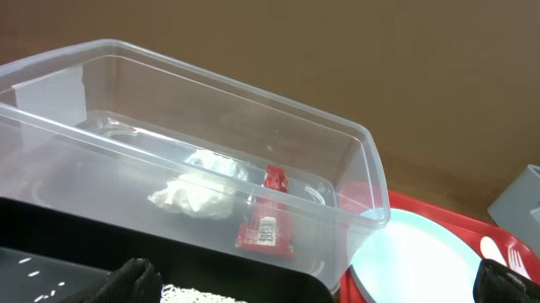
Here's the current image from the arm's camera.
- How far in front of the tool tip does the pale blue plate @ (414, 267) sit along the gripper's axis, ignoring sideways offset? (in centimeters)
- In the pointing direction, the distance still to close between the jaws and the pale blue plate @ (414, 267) is 20.8 cm.
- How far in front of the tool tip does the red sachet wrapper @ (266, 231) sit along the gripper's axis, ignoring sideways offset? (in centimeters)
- In the pointing direction, the distance still to close between the jaws and the red sachet wrapper @ (266, 231) is 13.4 cm.
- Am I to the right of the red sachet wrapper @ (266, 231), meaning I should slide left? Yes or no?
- Yes.
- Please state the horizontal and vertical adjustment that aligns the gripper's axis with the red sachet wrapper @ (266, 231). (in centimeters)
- Aligning the claw with the red sachet wrapper @ (266, 231) in the end effector's frame takes 3.9 cm to the left and 9.0 cm down.
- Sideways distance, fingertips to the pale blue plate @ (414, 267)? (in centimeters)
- With respect to the gripper tips, the lateral displacement of the pale blue plate @ (414, 267) is 10.9 cm to the right.
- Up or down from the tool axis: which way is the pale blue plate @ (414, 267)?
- To aim directly at the pale blue plate @ (414, 267), the end effector must shift, in its own frame, down.
